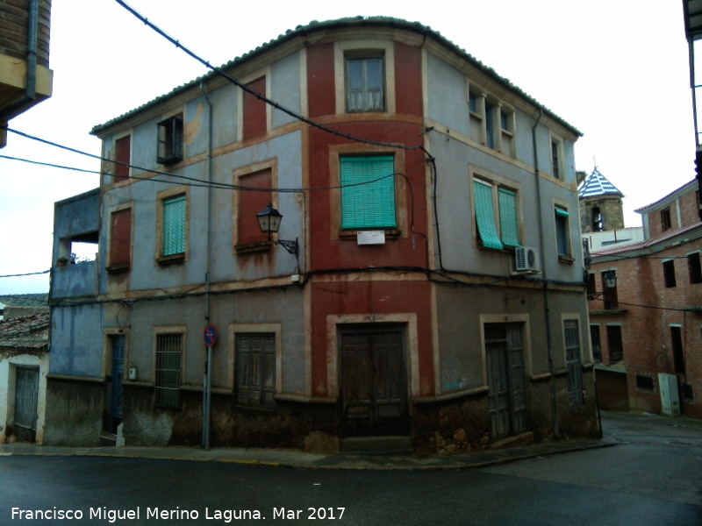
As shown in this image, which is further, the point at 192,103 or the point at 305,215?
the point at 192,103

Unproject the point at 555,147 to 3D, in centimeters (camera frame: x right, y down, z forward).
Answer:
(636, -360, 1628)

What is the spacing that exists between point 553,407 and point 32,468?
12.1 meters

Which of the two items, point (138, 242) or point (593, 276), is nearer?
point (138, 242)

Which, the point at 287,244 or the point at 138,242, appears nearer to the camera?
the point at 287,244

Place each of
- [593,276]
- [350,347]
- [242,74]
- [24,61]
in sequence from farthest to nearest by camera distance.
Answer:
[593,276], [242,74], [350,347], [24,61]

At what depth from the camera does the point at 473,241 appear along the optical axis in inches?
458

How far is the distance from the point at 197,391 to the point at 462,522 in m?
7.58

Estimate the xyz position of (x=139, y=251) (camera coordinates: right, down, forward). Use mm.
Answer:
(-5733, -320, 14125)

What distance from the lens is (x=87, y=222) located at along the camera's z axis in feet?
52.3

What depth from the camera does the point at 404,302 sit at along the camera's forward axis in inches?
396

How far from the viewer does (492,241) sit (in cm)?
1219

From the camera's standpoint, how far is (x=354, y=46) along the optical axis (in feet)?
34.9

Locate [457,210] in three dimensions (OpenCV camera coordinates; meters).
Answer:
(2.31, -1.13, 11.29)

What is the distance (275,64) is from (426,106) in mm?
3464

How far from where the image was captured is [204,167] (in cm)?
1277

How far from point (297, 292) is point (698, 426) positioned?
21.1 m

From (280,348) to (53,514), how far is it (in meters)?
4.74

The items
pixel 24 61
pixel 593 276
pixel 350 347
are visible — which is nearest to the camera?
pixel 24 61

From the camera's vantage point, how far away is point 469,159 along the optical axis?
39.2 ft

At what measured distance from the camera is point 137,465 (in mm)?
10289

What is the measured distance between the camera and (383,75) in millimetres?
10781

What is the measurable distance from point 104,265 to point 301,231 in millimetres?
7703
